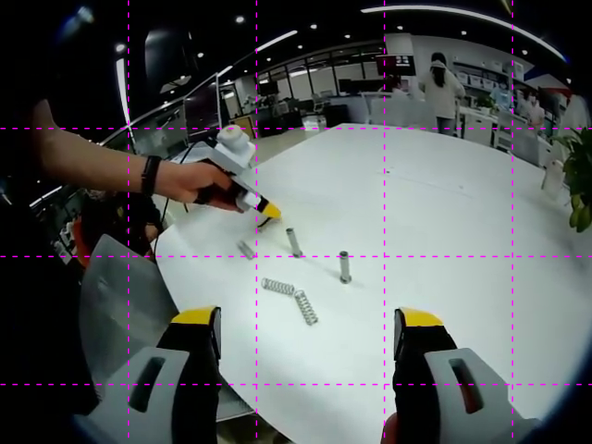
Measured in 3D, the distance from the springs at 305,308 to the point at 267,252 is 14 centimeters.
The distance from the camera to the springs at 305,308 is 25 centimeters.
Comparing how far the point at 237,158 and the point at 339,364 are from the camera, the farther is the point at 237,158.
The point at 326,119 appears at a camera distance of 426 centimeters.
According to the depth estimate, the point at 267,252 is 36 centimeters from the camera.
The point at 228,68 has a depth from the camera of 384 centimeters.
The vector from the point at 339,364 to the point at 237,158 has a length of 33 centimeters.
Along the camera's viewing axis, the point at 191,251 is 41 centimeters out.
